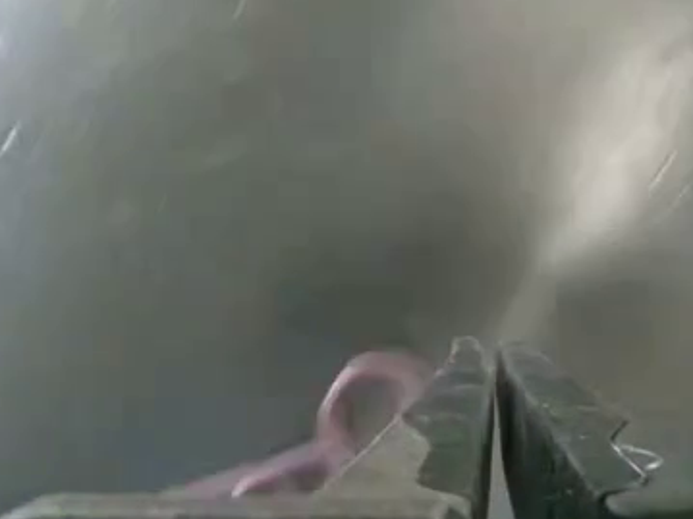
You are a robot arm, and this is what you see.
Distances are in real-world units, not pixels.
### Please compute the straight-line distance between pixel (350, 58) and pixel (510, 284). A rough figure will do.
3 inches

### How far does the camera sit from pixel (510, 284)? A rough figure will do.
7 inches

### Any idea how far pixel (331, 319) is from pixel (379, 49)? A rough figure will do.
3 inches

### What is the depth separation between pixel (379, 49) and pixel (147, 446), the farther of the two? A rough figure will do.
1 inch

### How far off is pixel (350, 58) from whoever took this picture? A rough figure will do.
7 inches

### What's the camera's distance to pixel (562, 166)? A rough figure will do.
6 inches

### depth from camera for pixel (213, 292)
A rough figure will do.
7 inches

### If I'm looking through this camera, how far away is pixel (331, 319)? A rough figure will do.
7 inches

